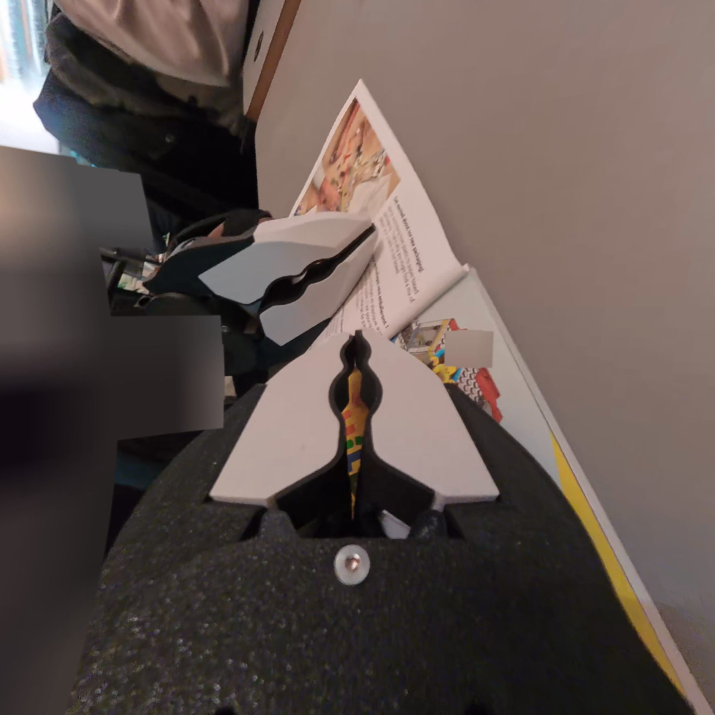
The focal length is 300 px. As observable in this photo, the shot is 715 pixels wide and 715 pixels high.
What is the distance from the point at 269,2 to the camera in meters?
0.403

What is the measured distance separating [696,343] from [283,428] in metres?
0.097

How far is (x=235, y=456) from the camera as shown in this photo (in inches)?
2.85

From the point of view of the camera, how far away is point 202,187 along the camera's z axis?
2.539 ft

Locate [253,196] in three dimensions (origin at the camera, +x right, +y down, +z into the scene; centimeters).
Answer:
(-28.5, -44.1, 82.0)

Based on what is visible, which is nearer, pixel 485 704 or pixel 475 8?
pixel 485 704

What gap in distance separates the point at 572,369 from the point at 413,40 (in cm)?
19.1

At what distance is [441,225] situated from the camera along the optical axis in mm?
127

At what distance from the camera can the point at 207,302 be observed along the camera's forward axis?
17.1 cm

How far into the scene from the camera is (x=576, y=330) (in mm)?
83

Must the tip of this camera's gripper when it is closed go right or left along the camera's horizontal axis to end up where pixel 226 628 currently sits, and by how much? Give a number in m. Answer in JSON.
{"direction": "left", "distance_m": 0.018}

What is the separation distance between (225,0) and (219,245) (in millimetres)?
584

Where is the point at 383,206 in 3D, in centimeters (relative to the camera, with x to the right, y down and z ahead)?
(1.4, -8.1, 16.0)

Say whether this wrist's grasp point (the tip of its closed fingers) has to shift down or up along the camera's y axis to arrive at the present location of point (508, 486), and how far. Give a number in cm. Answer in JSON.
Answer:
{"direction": "down", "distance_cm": 3.8}

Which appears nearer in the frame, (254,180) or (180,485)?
(180,485)

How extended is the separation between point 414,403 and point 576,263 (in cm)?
6.1

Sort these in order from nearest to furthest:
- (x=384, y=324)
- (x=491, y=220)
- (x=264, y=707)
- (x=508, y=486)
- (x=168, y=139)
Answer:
1. (x=264, y=707)
2. (x=508, y=486)
3. (x=491, y=220)
4. (x=384, y=324)
5. (x=168, y=139)

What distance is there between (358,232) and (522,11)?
9.6cm

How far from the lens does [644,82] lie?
0.078m

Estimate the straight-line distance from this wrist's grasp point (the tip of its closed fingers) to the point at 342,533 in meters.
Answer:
0.096

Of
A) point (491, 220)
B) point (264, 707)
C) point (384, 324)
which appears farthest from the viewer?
point (384, 324)

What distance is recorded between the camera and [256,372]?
0.754ft

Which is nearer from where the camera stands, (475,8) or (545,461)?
(545,461)

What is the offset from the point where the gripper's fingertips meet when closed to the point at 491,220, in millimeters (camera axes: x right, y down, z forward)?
(50, -40, -35)

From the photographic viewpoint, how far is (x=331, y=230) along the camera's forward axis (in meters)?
0.142

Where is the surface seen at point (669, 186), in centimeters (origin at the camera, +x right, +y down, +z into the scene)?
(7.5, -4.1, 7.2)

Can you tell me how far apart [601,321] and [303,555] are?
89mm
